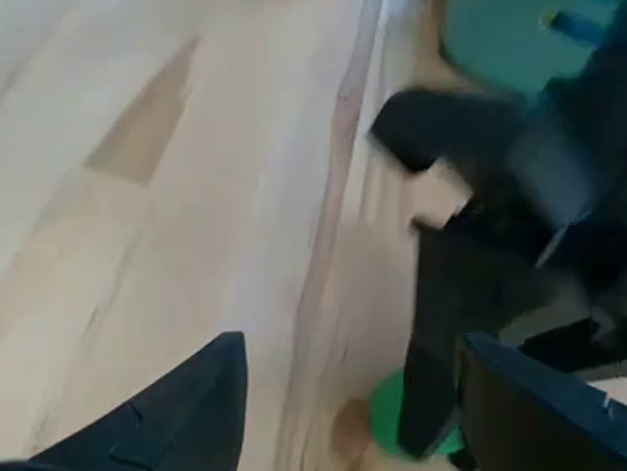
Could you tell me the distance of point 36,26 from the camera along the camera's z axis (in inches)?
11.77

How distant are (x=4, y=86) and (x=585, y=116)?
26.1 cm

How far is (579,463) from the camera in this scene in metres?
0.07

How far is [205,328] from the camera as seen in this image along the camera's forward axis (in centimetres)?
23.0

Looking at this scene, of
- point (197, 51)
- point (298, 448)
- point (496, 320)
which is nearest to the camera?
point (496, 320)

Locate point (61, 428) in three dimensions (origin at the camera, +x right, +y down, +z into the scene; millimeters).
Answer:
(-93, 71, 196)

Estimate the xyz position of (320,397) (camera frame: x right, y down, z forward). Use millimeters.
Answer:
(3, 68, 227)

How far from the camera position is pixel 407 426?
0.19 metres

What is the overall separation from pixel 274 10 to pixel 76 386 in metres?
0.26

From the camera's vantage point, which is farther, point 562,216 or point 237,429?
point 562,216

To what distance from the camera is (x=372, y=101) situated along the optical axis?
0.33m

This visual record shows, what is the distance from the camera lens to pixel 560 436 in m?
0.07

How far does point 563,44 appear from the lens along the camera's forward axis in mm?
331

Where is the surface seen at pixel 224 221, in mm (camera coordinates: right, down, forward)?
(-42, -6, 261)

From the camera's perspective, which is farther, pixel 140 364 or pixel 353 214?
pixel 353 214

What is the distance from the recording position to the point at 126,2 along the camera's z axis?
1.075 feet

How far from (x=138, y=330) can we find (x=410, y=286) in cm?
12.9

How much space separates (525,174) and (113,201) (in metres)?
0.19

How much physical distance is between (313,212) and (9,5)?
0.20 meters

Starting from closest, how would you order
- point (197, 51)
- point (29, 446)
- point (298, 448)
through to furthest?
1. point (29, 446)
2. point (298, 448)
3. point (197, 51)

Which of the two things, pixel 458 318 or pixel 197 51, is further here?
pixel 197 51

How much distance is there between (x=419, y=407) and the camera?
0.18 meters

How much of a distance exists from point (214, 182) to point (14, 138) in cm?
9.5
